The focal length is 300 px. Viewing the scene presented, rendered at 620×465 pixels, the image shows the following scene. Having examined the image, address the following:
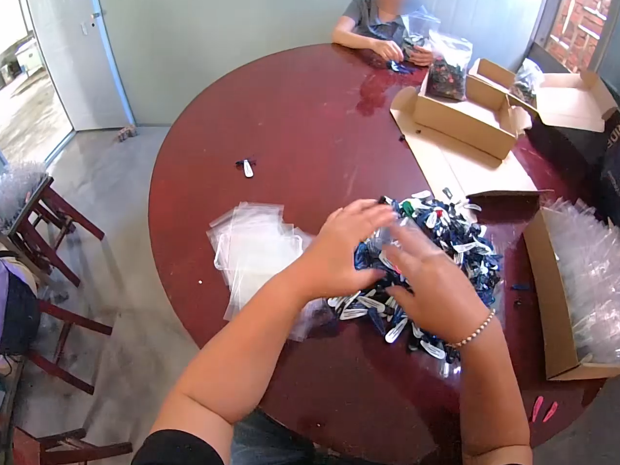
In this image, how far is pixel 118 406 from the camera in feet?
3.16

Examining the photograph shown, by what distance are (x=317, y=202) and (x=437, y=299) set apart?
31.3cm

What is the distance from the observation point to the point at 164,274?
45.0 centimetres

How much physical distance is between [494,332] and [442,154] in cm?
50.7

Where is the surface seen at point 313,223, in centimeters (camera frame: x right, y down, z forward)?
(0.7, -1.5, 51.8)

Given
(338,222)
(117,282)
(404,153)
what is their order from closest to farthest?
(338,222) → (404,153) → (117,282)

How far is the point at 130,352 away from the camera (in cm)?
112.9

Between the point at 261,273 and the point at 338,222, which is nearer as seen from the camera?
the point at 338,222

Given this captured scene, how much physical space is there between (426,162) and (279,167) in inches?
12.83

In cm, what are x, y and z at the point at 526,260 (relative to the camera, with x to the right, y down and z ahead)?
(43.5, 5.3, 48.4)

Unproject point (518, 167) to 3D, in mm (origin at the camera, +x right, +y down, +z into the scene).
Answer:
(556, -175, 642)

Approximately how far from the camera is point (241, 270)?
1.445 feet

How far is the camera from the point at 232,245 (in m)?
0.47

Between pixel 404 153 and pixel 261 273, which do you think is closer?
pixel 261 273

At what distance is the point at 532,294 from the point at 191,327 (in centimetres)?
59.1

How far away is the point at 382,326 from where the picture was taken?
1.326 ft

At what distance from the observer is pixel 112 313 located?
1.19 m

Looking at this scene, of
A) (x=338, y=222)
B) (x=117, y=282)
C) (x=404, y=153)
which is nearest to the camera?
(x=338, y=222)

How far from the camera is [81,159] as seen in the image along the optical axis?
184.9cm

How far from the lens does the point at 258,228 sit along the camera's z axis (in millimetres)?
493

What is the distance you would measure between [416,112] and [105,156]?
2.23 m

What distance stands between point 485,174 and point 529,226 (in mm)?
185
